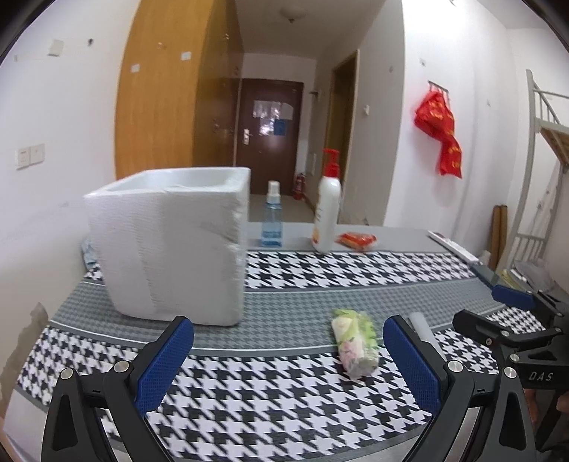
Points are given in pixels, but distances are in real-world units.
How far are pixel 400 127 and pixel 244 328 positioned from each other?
4.861ft

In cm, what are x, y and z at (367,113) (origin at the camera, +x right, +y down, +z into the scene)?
(68.7, -100.3, 165.7)

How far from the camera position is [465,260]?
1.503ft

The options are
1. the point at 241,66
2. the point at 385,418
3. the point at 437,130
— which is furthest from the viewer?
the point at 241,66

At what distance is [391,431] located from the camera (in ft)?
0.42

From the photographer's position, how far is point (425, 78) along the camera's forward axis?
109.0cm

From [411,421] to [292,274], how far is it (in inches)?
11.03

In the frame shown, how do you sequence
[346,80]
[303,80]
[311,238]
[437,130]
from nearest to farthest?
[311,238] → [437,130] → [346,80] → [303,80]

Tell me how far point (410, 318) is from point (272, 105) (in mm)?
3859

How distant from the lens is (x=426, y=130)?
1.21 meters

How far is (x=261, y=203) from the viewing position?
3417mm

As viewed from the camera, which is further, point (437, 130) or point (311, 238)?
point (437, 130)

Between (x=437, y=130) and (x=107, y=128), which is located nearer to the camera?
(x=107, y=128)

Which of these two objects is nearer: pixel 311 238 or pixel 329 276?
pixel 329 276

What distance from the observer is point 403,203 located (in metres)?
1.44

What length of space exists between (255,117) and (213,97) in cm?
200.2

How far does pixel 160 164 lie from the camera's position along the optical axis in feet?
4.16

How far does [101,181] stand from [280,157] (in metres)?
3.04

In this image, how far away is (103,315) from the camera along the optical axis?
0.23 metres

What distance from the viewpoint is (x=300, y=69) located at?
10.501ft

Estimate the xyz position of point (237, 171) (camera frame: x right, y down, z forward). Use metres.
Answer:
(-0.064, -0.083, 0.306)

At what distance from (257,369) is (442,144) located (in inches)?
68.93

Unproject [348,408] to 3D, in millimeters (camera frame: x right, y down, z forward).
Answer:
(59, 162, 159)
